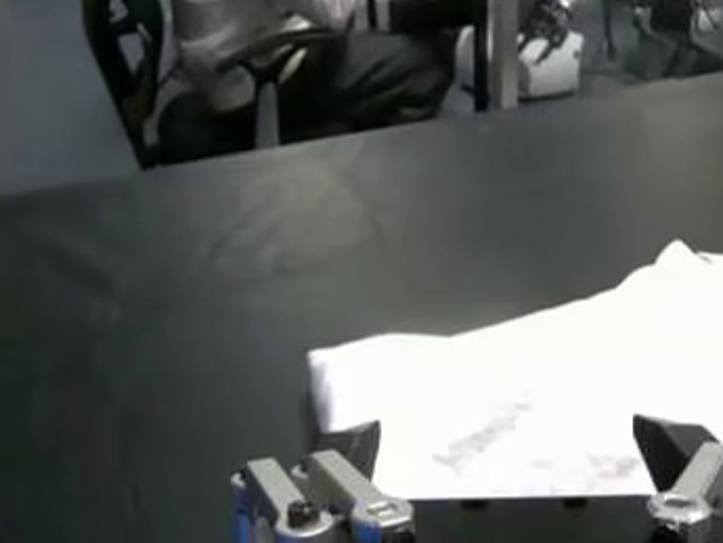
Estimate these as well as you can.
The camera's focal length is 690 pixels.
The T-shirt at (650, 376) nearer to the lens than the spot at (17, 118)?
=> yes
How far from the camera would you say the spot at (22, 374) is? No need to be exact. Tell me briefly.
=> The camera is 398 mm from the spot at (22, 374).
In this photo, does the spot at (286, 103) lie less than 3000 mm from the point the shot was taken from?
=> yes
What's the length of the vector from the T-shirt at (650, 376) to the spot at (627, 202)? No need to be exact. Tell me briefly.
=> Best guess: 216 mm.
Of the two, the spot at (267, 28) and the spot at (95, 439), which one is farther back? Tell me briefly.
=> That would be the spot at (267, 28).
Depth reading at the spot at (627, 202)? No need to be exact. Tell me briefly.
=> The depth is 481 mm.
